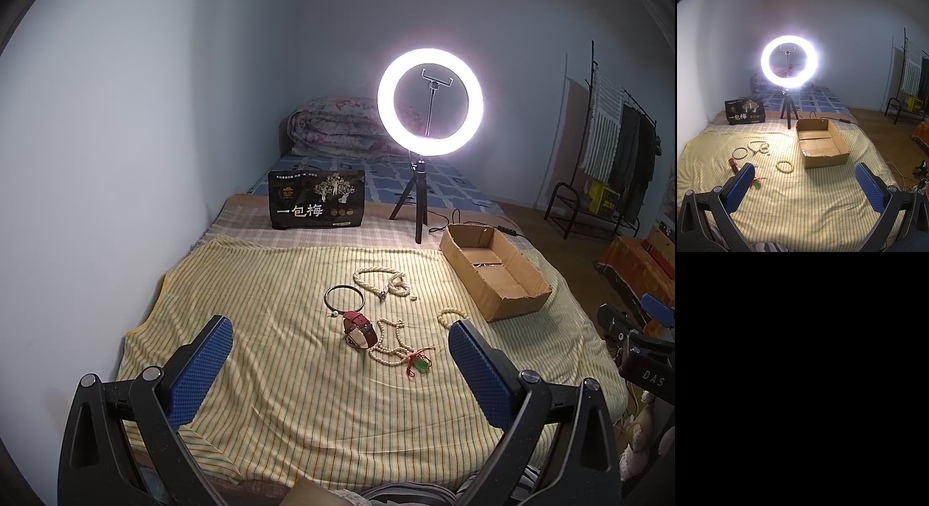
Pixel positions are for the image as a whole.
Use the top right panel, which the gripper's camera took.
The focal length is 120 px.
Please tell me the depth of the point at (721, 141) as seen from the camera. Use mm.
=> 477
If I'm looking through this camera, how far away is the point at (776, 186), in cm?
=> 32.5
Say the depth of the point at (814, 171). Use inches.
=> 15.2
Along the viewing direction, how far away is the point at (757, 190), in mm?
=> 306
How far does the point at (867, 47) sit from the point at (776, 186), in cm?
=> 213.4
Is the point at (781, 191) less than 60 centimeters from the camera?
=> Yep.
